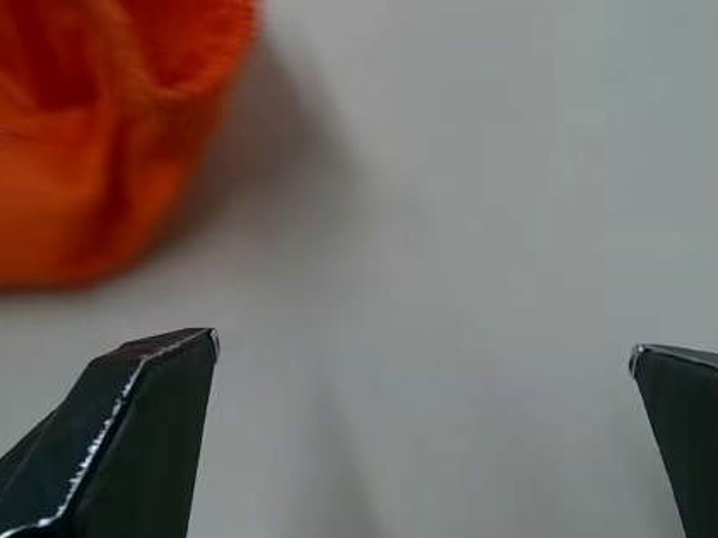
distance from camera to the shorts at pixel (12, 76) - 21.5 cm
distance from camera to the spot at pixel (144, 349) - 8.2 cm
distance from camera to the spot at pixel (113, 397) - 6.8 cm
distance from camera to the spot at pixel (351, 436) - 14.4 cm
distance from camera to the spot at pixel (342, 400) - 15.0 cm
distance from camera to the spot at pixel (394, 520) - 13.2 cm
